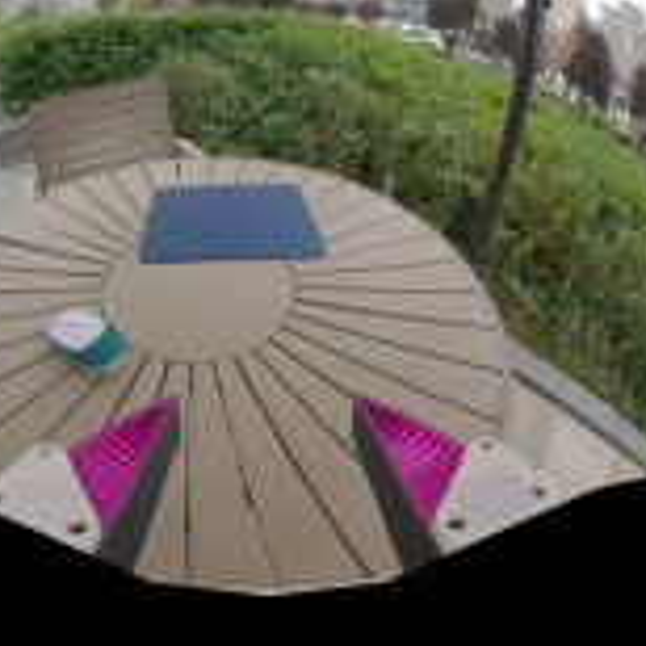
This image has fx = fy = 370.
Measure the straight-line distance from the point at (157,299) to the wooden chair at (102,123). 84.6 centimetres
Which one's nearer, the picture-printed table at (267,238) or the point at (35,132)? Not visible
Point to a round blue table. Not visible
Depth to the point at (14,379), please. 27.0 centimetres
How far away does the dark pole at (518,111) sit from the point where this was shot? 64.5 centimetres
Find the dark blue mouse mat. Give the pixel, then the depth in cm. (232,224), 50.8 centimetres
I need to know which of the point at (178,60) and the round wooden slatted table at (304,341) is farther from the camera. The point at (178,60)
